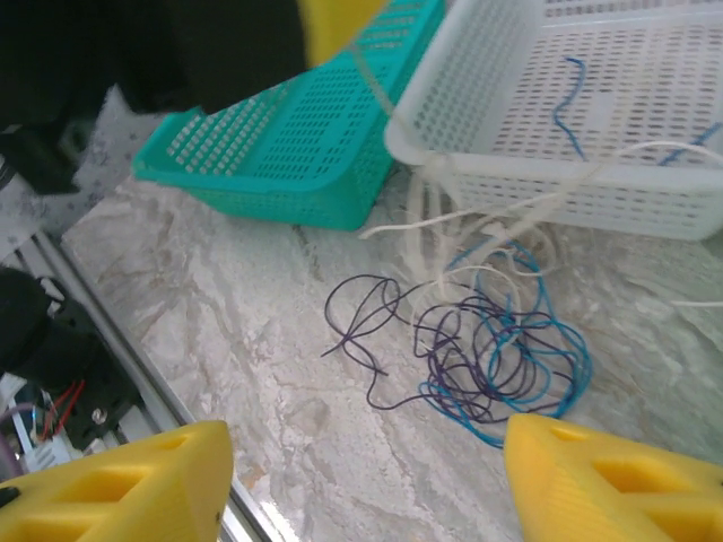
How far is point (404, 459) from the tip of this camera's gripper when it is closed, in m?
0.234

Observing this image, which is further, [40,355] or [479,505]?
[40,355]

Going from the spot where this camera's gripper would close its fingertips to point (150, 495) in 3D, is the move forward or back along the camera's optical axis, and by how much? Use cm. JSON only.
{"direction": "back", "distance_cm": 3.0}

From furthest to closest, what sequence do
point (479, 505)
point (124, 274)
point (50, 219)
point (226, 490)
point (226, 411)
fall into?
point (50, 219) > point (124, 274) > point (226, 411) > point (479, 505) > point (226, 490)

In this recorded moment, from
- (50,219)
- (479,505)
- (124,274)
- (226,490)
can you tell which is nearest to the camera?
(226,490)

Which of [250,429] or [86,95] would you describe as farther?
[250,429]

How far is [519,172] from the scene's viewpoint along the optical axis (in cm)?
27.3

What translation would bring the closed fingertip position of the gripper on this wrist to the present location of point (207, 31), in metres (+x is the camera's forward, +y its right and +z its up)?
(0.005, -0.036, 0.090)

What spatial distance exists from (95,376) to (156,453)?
437 mm

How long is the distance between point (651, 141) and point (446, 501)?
1.092 ft

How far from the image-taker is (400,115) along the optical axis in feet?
1.121

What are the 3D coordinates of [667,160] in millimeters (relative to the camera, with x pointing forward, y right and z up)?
(350, 244, 89)

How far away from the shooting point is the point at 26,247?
64.4 cm

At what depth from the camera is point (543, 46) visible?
484 mm

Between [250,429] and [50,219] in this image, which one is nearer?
[250,429]

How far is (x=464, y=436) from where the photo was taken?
300 millimetres

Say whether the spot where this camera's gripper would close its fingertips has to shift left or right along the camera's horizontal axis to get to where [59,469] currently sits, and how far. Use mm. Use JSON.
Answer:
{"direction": "left", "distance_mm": 50}

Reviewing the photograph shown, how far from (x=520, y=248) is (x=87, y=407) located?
42.6cm

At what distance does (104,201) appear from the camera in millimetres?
634

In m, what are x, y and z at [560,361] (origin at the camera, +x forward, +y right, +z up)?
(0.305, 0.137, -0.063)

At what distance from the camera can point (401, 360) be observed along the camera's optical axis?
34.6 cm

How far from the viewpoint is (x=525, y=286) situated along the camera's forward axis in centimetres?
34.5

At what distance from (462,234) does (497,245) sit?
0.034 meters

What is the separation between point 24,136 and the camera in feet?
0.299

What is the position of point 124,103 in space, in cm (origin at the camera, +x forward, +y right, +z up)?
(11.7, -6.4, 4.5)

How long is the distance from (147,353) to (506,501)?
356mm

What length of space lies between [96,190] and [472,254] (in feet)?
2.017
